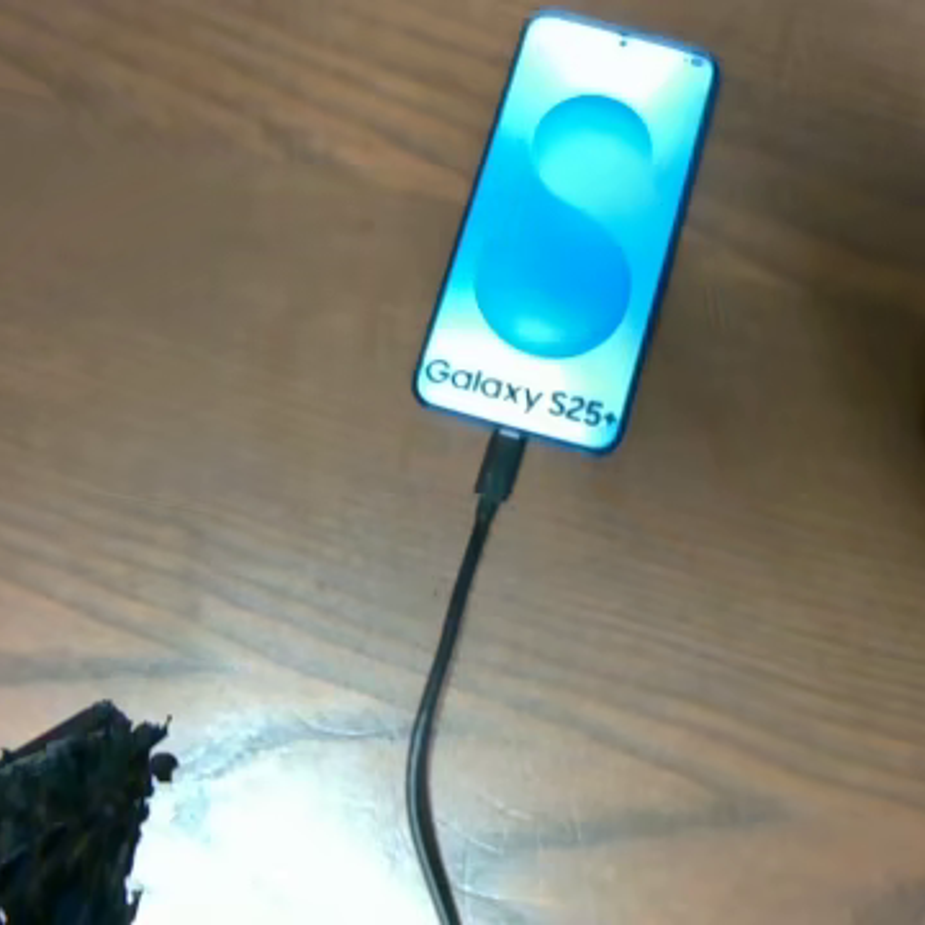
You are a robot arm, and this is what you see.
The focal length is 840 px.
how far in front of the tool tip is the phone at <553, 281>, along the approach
21.9 cm
